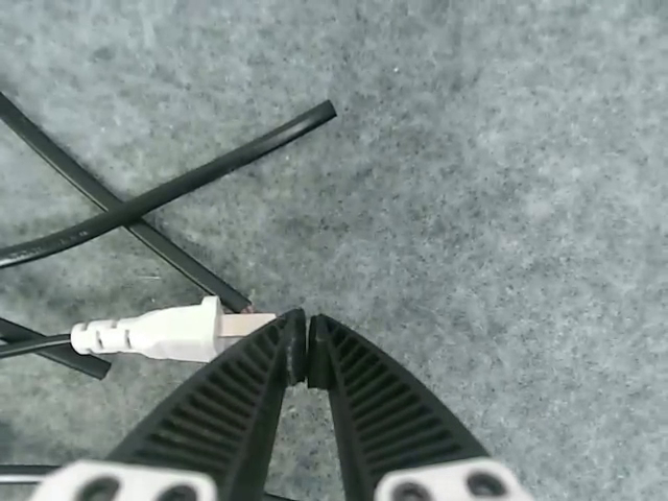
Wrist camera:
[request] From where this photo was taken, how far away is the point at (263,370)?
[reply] I'd estimate 10.3 cm.
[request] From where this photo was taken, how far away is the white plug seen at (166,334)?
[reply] I'd estimate 12.1 cm.
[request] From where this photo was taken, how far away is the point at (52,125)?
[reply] I'd estimate 13.8 cm.
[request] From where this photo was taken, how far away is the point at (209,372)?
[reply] I'd estimate 9.9 cm.
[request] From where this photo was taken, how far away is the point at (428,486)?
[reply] I'd estimate 7.3 cm.
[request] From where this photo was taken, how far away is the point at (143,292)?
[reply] I'd estimate 14.0 cm.
